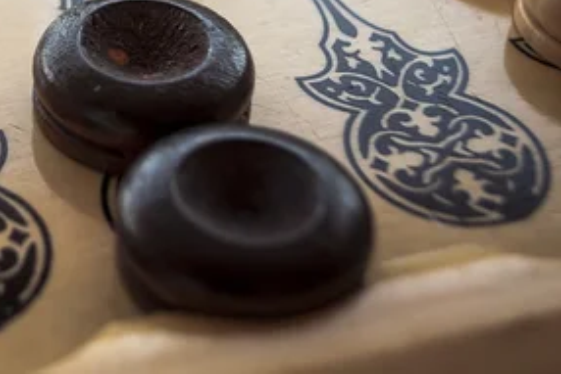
Q: narrower than 3 in, the dark brown checker piece near (240,226)?
a: Yes
b: No
A: a
Q: Estimate the distance that separates the dark brown checker piece near (240,226) and the dark checker with worn center near (136,75).
a: 1.3 in
b: 2.4 in
A: a
